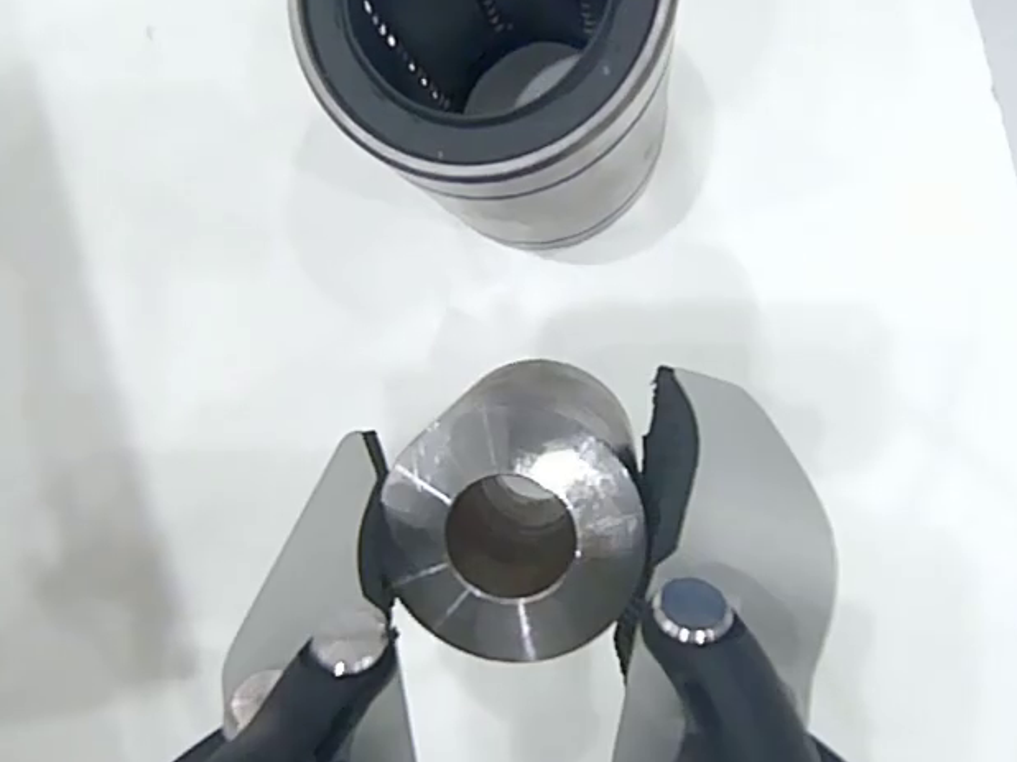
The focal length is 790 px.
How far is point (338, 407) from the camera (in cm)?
17.7
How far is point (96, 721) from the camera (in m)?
0.20
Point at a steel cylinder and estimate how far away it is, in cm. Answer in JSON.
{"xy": [583, 478], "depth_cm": 9.7}
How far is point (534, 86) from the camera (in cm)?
15.6
